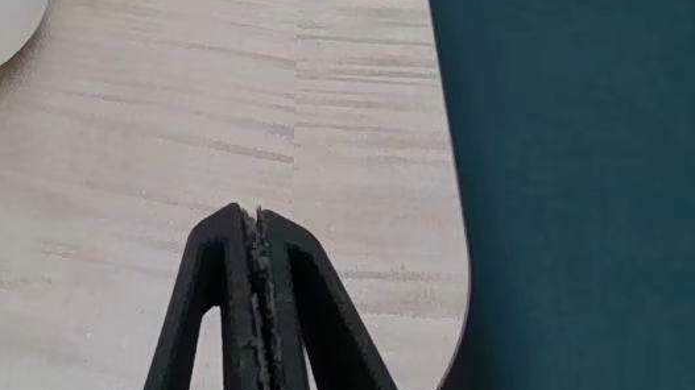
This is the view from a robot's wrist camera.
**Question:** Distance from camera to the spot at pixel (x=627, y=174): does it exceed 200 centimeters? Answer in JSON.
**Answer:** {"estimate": false}

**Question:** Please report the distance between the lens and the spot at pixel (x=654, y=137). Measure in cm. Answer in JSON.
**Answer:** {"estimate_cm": 89.8}

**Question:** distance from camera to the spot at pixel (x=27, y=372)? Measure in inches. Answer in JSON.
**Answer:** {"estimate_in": 10.2}

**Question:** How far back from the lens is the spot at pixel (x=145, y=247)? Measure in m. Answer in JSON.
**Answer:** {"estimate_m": 0.306}

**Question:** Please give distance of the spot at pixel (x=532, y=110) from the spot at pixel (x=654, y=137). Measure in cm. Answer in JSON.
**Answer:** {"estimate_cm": 11.4}

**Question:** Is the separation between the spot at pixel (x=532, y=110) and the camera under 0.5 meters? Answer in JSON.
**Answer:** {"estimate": false}

